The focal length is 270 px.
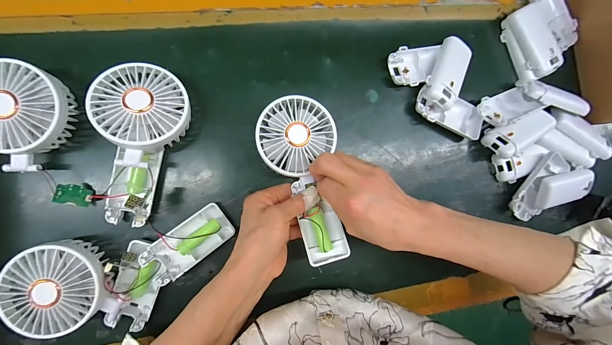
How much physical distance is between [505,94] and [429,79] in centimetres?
13.6

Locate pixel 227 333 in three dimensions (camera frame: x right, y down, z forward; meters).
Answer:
(-0.076, 0.155, 0.261)

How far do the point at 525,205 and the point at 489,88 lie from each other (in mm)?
176

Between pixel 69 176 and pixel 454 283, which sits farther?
pixel 454 283

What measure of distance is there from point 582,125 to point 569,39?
0.13 meters

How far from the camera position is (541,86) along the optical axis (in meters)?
0.35

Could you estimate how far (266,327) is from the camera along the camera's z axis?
252 mm

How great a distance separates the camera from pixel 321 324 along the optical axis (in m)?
0.27

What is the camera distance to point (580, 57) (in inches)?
15.52

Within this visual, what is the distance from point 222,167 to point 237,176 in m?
0.02

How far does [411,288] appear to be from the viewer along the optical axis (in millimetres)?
359

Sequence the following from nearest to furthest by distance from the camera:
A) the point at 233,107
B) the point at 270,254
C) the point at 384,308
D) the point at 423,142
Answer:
the point at 270,254
the point at 384,308
the point at 233,107
the point at 423,142

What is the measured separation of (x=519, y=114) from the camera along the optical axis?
1.141 feet

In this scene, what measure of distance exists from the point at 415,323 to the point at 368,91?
0.27m

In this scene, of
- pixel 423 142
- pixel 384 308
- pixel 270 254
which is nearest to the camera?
pixel 270 254

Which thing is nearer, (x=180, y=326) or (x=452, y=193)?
(x=180, y=326)

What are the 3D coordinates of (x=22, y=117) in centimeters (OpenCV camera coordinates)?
(-26.7, -5.1, 25.5)

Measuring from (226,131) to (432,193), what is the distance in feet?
0.91

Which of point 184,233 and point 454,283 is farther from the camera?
point 454,283

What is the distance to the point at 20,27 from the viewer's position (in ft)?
0.95

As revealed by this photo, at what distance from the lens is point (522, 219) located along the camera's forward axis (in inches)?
14.74

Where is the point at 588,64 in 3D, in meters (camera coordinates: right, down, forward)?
(0.403, -0.153, 0.386)

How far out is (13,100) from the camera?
252 millimetres
